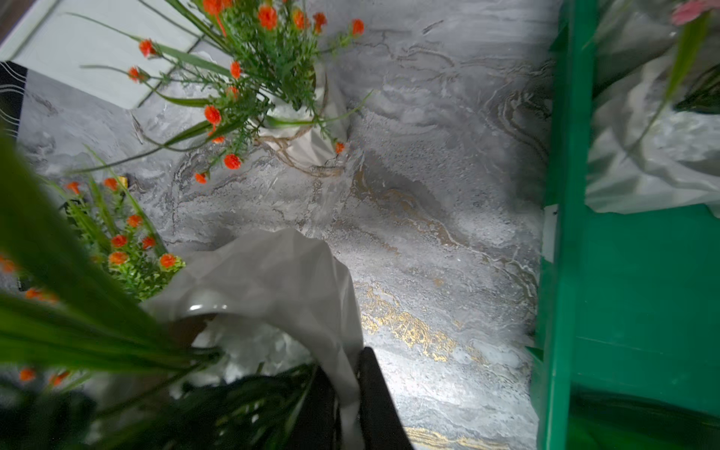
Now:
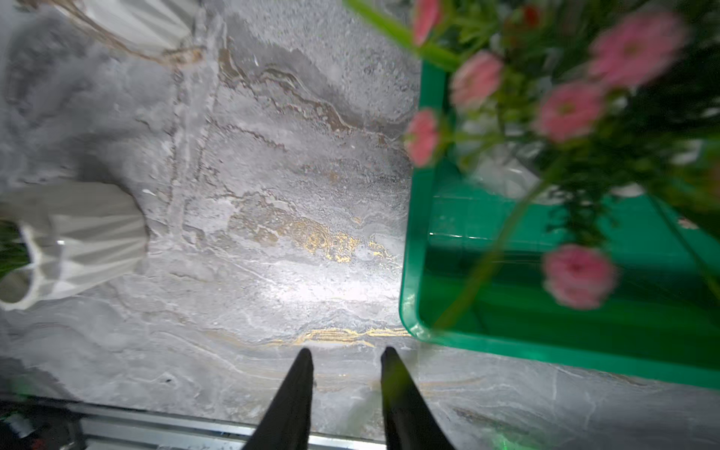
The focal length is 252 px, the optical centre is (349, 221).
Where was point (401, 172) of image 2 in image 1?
[501, 288]
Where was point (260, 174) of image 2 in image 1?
[372, 268]
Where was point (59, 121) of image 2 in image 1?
[209, 200]
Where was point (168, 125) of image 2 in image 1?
[300, 217]
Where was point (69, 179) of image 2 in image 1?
[201, 244]
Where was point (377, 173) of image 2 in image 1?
[479, 285]
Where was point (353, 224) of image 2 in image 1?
[453, 326]
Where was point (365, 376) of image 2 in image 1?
out of view
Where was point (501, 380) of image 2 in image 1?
out of view
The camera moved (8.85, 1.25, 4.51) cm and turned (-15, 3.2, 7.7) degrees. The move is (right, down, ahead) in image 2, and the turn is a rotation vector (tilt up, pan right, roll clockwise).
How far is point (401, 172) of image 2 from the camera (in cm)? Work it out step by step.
Match in image 1: (501, 288)
Lens distortion: small
Without the rotation = (501, 288) rotated by (15, -3.2, -7.7) degrees = (482, 201)
Shift in x = 482 - 401 = 81 px
Pixels from centre = 482 - 349 = 133 px
Depth = (focal length × move right - pixels from centre × move ahead) / shift = (252 × 8.85 - 133 × 4.51) / 81 = (2230.2 - 599.83) / 81 = 1630.37 / 81 = 20.1 cm
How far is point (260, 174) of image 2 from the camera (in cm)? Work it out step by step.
Match in image 1: (372, 268)
Lens distortion: small
Without the rotation = (372, 268) rotated by (15, -3.2, -7.7) degrees = (359, 199)
Shift in x = 359 - 260 = 99 px
Pixels from centre = 359 - 349 = 10 px
Depth = (focal length × move right - pixels from centre × move ahead) / shift = (252 × 8.85 - 10 × 4.51) / 99 = (2230.2 - 45.1) / 99 = 2185.1 / 99 = 22.1 cm
